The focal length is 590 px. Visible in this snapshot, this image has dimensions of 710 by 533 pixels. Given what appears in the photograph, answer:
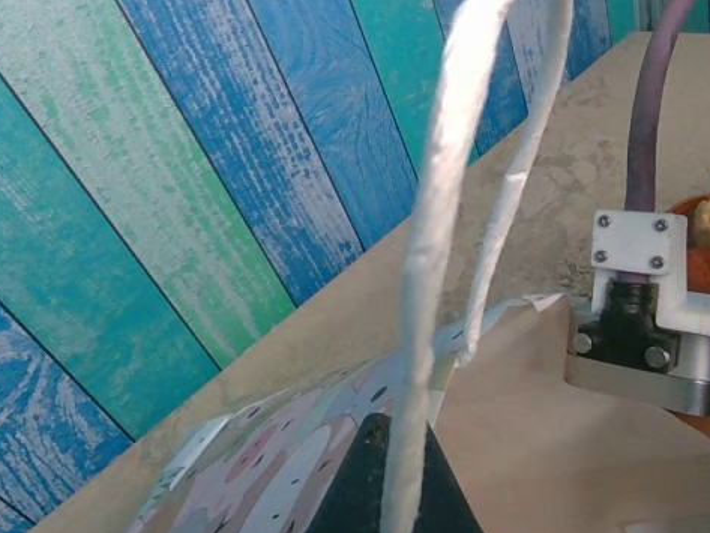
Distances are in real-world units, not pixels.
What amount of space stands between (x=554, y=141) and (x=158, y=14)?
421 millimetres

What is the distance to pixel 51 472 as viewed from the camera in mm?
506

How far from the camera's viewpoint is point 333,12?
52.7 centimetres

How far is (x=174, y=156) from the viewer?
487mm

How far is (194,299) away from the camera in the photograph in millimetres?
535

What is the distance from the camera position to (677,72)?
654mm

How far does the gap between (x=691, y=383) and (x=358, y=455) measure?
0.11 m

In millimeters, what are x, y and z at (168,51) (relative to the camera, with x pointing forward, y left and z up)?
(458, 145, 168)

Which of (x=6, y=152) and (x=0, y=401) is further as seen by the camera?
(x=0, y=401)

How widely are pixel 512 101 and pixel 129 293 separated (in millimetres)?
481

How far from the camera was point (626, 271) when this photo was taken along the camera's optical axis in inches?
5.78

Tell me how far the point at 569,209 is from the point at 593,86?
24.7cm

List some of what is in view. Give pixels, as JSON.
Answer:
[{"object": "paper bag", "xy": [251, 478]}]

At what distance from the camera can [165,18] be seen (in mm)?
449

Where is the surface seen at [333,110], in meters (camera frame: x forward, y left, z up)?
(0.559, 0.020, 0.150)

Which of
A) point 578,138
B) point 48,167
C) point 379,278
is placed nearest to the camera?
point 48,167

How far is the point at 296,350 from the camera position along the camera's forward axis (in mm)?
536

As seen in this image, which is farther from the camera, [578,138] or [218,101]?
[578,138]
